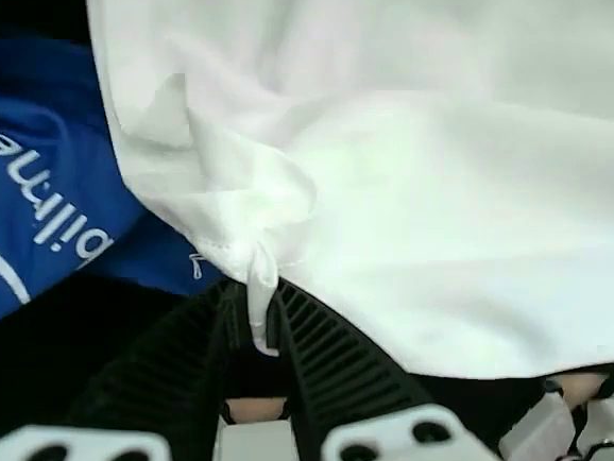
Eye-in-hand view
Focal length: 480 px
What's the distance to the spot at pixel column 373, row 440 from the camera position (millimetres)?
77 millimetres

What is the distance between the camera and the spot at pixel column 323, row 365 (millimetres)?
98 millimetres

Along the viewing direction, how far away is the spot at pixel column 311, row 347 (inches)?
4.1 inches

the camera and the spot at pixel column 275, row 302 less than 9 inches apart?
yes

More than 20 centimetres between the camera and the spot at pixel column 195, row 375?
no

